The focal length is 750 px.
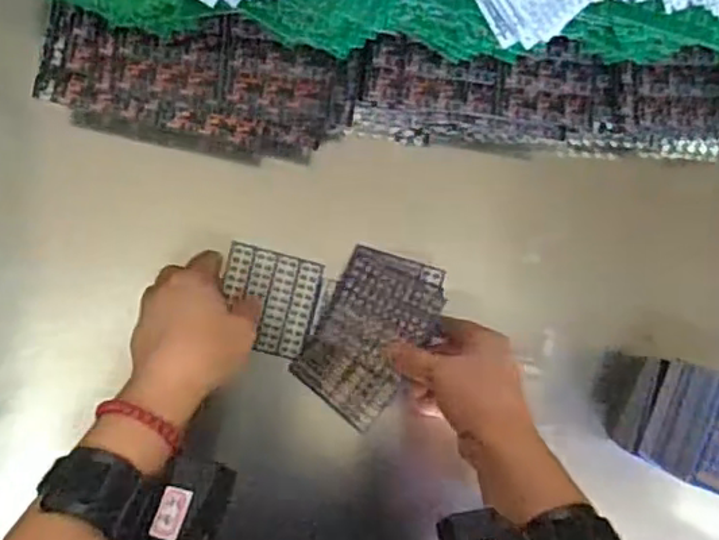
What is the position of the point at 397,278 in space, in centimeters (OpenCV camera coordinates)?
(2.7, 0.6, 54.4)

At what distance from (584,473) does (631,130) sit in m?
0.405

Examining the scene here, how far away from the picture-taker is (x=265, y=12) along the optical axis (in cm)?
49.2

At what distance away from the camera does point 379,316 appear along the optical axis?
54.1 centimetres

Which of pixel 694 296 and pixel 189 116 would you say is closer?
pixel 189 116

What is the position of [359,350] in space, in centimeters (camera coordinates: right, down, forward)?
(0.0, 5.8, 54.2)

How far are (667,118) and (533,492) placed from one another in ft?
1.004

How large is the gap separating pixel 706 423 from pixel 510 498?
0.473 feet

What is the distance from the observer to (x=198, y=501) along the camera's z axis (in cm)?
36.8

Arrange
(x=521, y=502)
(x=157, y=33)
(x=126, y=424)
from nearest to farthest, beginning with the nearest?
(x=126, y=424) → (x=521, y=502) → (x=157, y=33)

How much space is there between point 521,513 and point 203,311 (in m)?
0.221

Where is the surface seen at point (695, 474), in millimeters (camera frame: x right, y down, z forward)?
(214, 131, 486)

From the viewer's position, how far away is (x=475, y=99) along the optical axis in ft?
1.788

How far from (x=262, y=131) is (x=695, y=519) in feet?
1.849

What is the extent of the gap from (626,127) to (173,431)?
397 millimetres

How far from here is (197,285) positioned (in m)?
0.450

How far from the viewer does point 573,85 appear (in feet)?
1.830

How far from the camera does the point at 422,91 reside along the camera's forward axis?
539 mm

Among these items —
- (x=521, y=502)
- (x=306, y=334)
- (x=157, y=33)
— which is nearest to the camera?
(x=521, y=502)

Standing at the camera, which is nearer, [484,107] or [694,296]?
[484,107]

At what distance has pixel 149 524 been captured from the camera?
14.23 inches

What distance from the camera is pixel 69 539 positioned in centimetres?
36.1
